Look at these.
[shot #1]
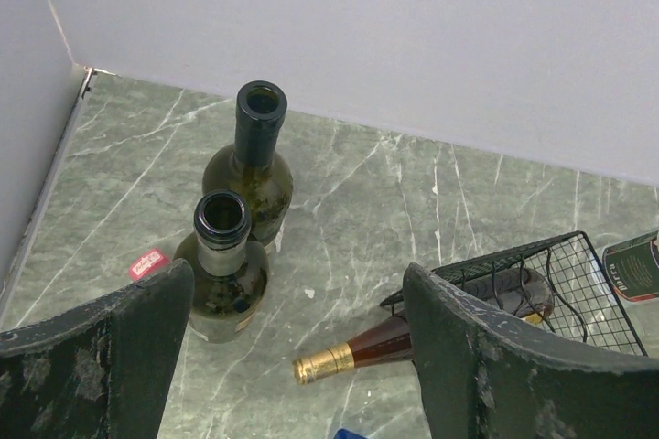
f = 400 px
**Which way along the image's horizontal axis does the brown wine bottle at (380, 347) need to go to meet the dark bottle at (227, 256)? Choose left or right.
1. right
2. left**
2

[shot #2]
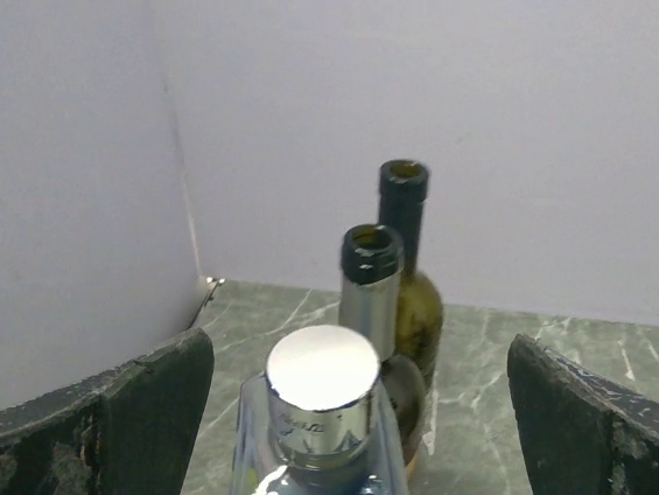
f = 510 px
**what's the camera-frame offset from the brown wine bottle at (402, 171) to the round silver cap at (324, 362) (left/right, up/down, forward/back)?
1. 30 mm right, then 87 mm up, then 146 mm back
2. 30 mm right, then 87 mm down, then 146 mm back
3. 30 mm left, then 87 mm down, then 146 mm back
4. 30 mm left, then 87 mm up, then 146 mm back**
3

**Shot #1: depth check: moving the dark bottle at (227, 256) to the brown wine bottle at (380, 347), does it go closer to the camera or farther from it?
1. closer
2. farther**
2

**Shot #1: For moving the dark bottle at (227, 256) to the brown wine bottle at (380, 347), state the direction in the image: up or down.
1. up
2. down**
2

